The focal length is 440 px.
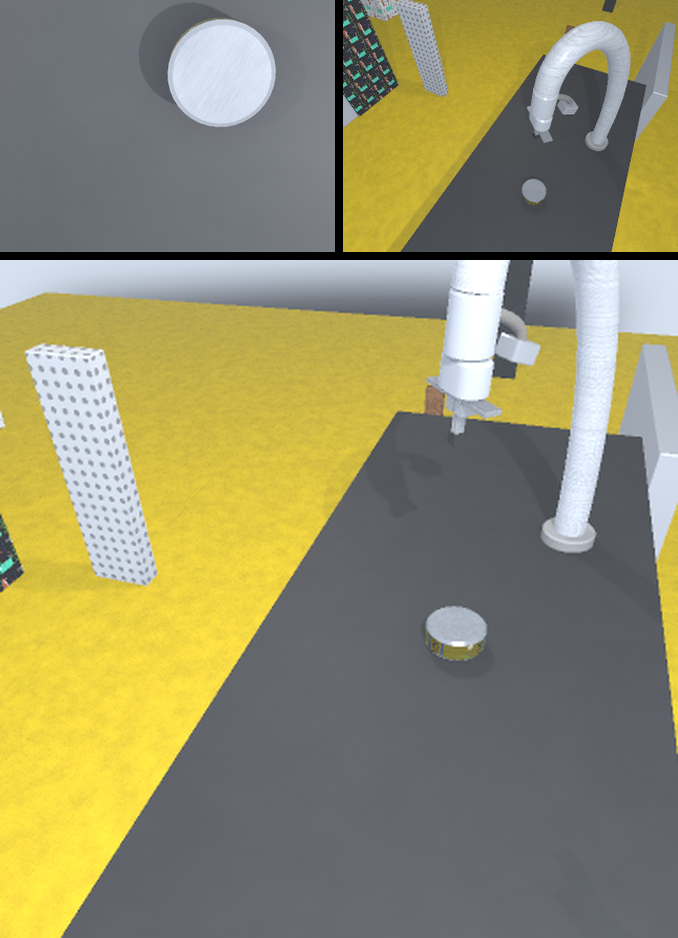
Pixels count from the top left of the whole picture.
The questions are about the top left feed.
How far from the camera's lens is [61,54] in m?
0.383

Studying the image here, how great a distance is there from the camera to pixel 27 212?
1.395 ft

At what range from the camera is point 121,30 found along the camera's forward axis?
0.375 m

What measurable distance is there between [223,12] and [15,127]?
8.21 inches

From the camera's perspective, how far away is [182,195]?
0.415 m

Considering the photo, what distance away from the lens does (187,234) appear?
1.397ft

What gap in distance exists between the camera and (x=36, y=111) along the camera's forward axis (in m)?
0.397

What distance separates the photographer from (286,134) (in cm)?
39.5

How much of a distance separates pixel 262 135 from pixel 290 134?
25 mm

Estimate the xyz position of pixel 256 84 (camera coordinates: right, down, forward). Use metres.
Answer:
(0.070, -0.032, 0.348)

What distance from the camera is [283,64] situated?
0.378m

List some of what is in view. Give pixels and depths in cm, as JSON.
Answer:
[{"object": "can", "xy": [221, 72], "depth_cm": 34.7}]

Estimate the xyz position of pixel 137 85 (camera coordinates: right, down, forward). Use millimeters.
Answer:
(-26, -35, 387)
